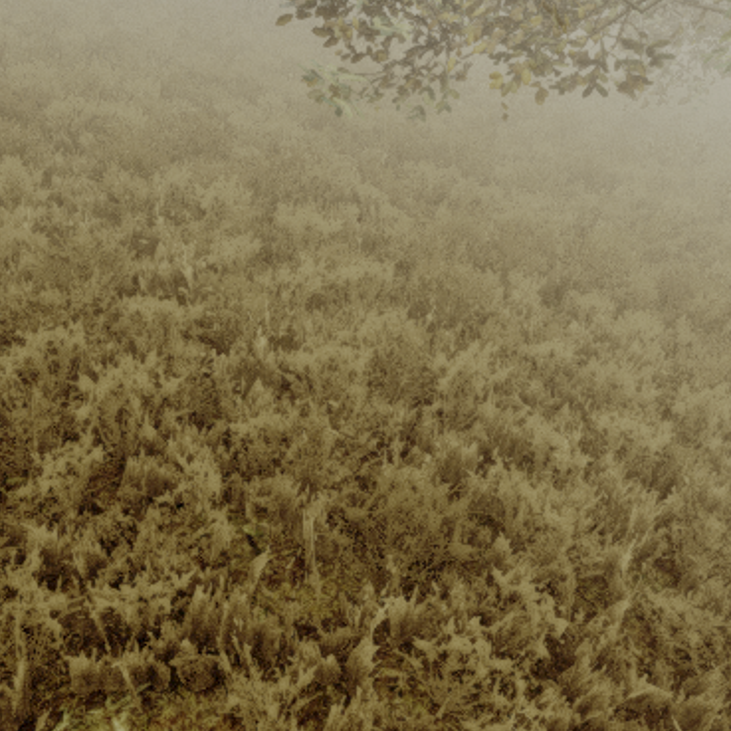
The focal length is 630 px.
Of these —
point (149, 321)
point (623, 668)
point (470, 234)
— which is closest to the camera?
point (623, 668)

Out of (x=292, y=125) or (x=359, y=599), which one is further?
(x=292, y=125)

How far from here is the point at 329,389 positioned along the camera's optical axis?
4.45 metres

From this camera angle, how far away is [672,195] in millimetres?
9693

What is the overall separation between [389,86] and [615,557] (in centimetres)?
515

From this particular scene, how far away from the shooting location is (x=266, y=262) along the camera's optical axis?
6.45 metres

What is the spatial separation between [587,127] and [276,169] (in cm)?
855

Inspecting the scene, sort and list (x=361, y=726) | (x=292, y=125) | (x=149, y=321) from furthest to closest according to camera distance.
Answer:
(x=292, y=125) → (x=149, y=321) → (x=361, y=726)

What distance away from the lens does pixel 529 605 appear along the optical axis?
10.3 ft

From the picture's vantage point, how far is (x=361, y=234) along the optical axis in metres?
6.78

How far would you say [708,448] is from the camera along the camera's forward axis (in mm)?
4638

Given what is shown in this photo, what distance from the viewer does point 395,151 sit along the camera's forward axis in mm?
9304

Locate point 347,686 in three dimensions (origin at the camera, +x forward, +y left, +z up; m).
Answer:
(3.12, 0.07, -1.50)

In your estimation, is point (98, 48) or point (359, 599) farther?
point (98, 48)

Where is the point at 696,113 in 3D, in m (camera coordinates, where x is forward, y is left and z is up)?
(15.95, -8.81, 6.73)

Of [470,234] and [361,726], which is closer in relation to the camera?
[361,726]

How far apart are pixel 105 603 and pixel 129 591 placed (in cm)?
11

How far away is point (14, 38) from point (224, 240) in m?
7.66

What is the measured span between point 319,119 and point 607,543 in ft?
26.8

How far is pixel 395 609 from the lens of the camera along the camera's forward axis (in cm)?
319

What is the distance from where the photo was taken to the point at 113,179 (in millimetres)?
6156

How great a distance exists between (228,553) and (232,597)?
26.4 inches

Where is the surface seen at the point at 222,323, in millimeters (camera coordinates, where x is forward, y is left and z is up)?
(5063, 1116, 351)
